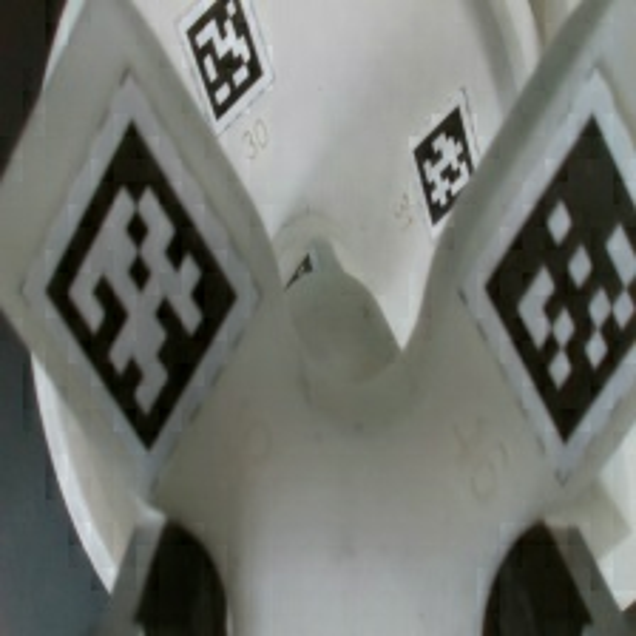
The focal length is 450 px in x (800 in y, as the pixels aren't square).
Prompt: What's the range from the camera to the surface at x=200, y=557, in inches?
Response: 2.8

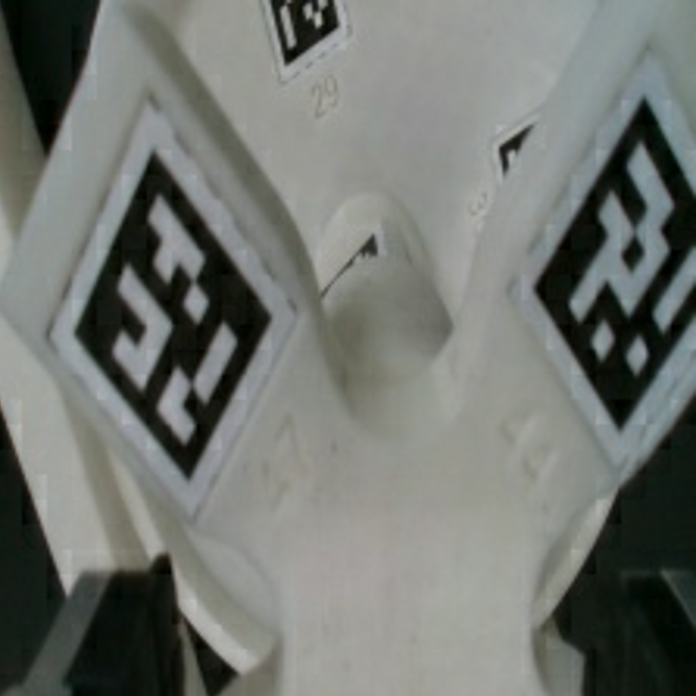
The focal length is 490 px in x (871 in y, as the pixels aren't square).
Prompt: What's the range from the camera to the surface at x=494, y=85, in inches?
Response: 6.7

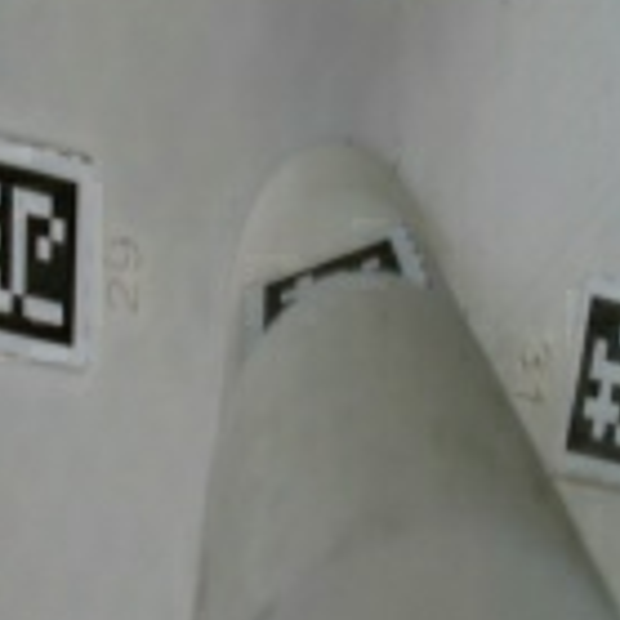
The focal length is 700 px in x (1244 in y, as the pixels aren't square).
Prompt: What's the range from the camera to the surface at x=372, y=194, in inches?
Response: 5.1

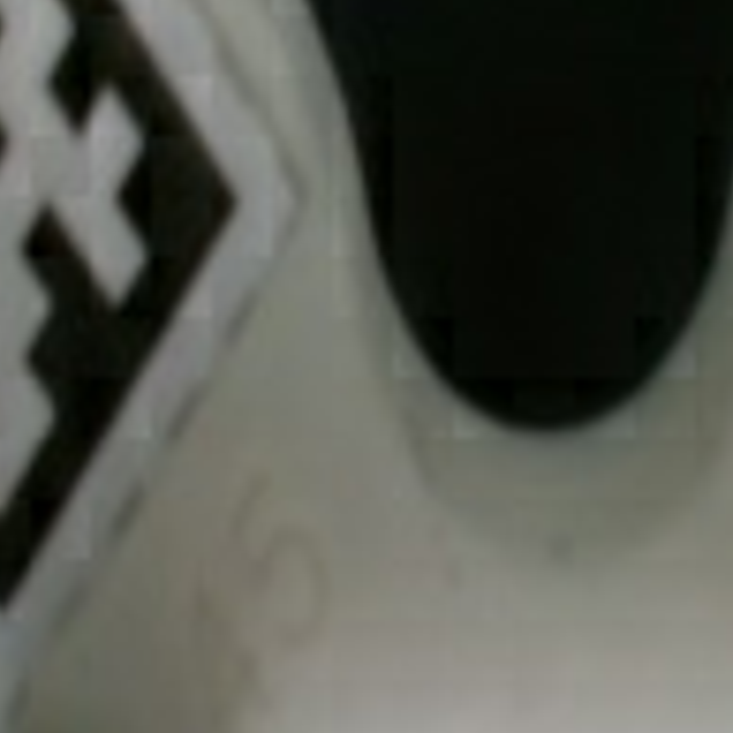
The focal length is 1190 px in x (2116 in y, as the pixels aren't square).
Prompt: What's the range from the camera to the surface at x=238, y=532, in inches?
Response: 2.7

